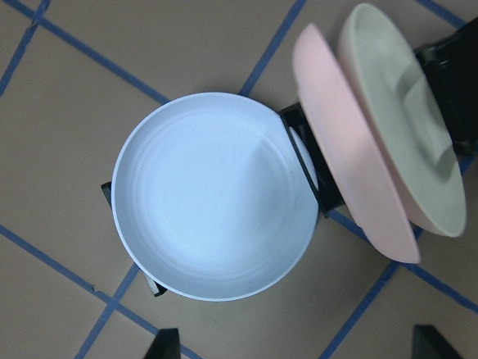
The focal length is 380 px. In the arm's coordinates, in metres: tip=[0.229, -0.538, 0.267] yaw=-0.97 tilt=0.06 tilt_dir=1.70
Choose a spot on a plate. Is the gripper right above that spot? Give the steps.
Plate: at (215, 206)
Going straight down, the gripper lands at: (290, 233)
Offset right in the picture ~ -0.079 m
Offset up in the picture ~ 0.028 m
Picture right, in the arm's axes = (cos(yaw), sin(yaw)) = (cos(-0.97), sin(-0.97)) = (0.565, -0.825)
Picture up, in the arm's axes = (-sin(yaw), cos(yaw)) = (0.825, 0.565)
Move = offset right * picture right + offset up * picture up = -0.079 * (0.565, -0.825) + 0.028 * (0.825, 0.565) = (-0.022, 0.081) m
New position = tip + move = (0.229, -0.538) + (-0.022, 0.081) = (0.207, -0.457) m
Distance to move = sqrt((-0.022)**2 + 0.081**2) = 0.084 m
Lined up (within 0.02 m)? 0.084 >= 0.02, so no
